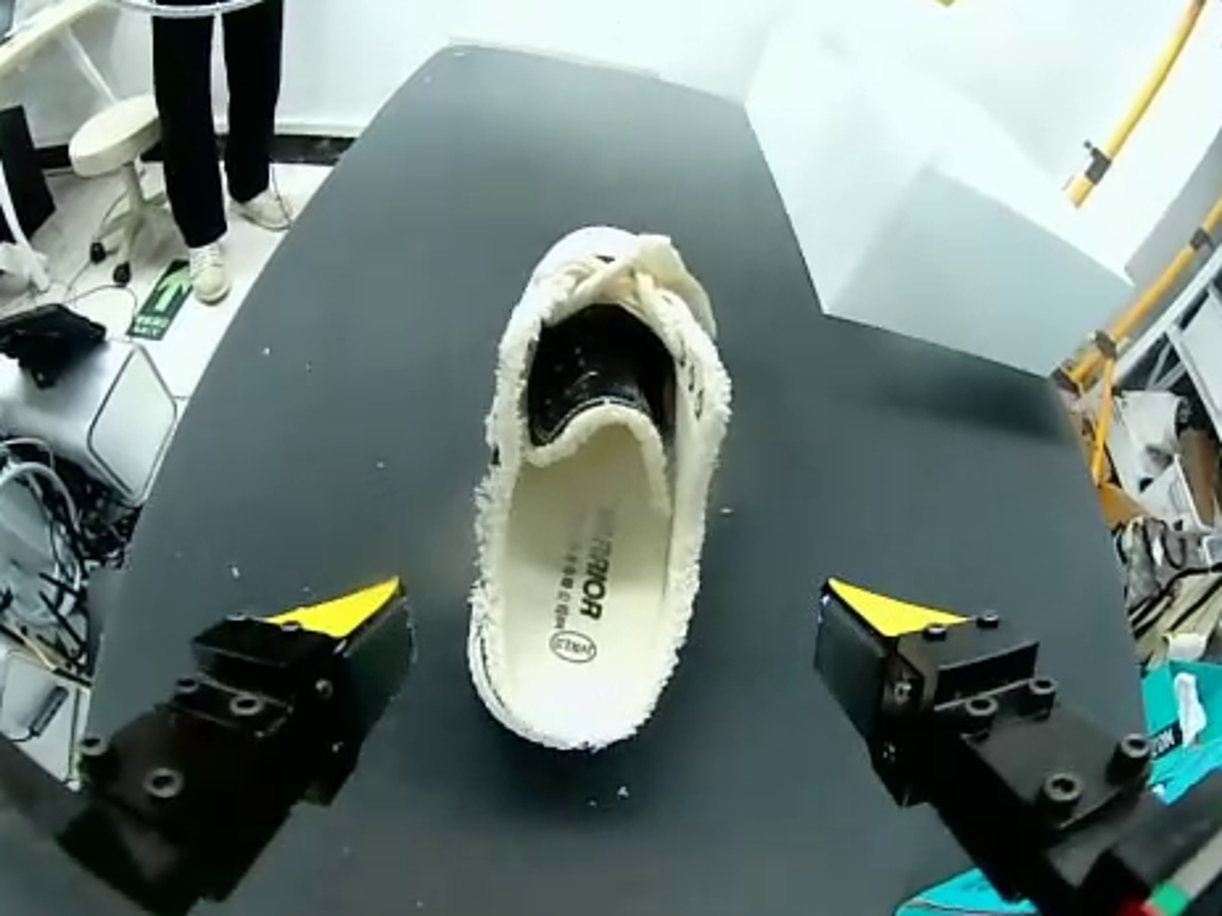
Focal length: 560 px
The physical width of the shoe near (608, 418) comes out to 7 cm.
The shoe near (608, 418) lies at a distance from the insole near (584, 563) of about 7 cm.
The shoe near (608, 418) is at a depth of 19 cm.
